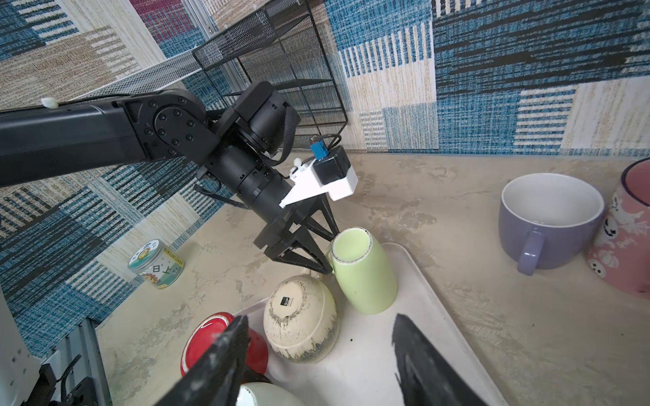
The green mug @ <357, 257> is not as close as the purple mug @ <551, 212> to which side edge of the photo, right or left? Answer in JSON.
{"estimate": "right"}
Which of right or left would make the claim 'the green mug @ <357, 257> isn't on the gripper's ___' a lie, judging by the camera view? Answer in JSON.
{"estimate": "right"}
